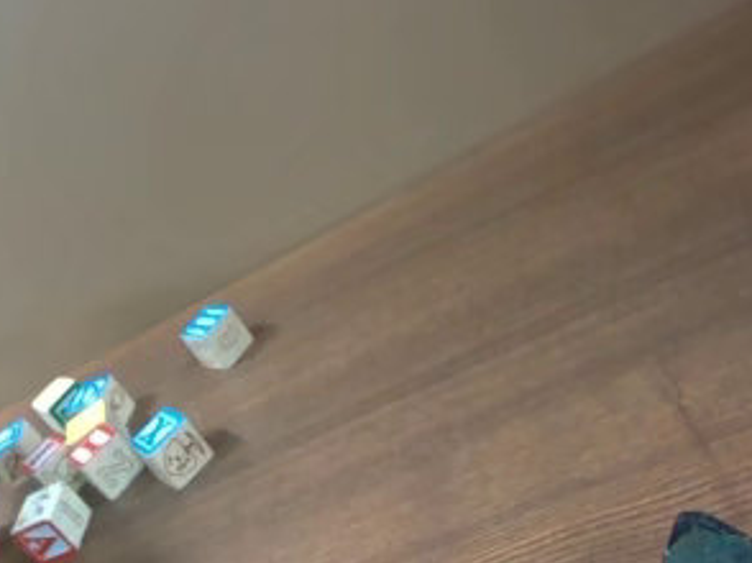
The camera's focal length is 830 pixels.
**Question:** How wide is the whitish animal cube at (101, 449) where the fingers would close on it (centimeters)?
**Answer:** The whitish animal cube at (101, 449) is roughly 3.5 cm across.

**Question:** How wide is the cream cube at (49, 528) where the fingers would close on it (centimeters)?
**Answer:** The cream cube at (49, 528) is roughly 4.2 cm across.

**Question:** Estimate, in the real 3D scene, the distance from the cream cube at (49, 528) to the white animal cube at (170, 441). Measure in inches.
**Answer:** The estimated distance from the white animal cube at (170, 441) to the cream cube at (49, 528) is 3.4 in.

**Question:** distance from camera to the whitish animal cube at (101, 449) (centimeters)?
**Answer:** Seen from the camera, the whitish animal cube at (101, 449) lies at a depth of 48.9 cm.

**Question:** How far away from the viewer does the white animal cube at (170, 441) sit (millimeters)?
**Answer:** In camera coordinates, the white animal cube at (170, 441) has a depth of 459 mm.

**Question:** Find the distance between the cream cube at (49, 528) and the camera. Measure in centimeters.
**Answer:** The distance between the lens and the cream cube at (49, 528) is 46.5 cm.

